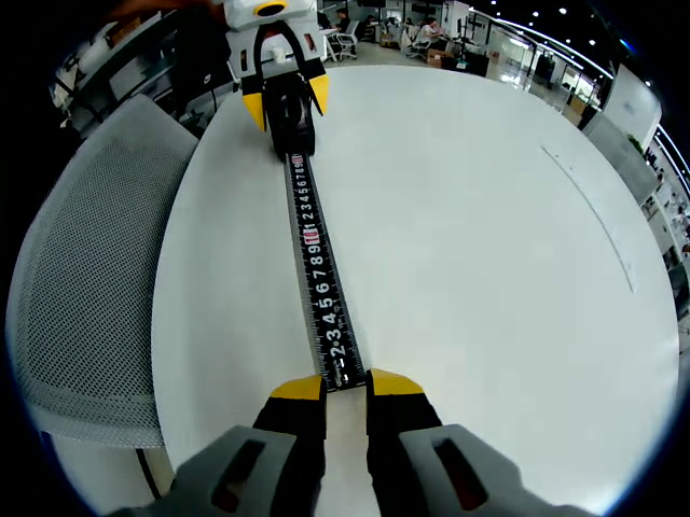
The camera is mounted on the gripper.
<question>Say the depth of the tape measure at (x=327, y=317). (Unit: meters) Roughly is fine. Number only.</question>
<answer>0.13</answer>
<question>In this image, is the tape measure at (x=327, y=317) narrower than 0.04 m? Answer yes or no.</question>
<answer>Yes.</answer>
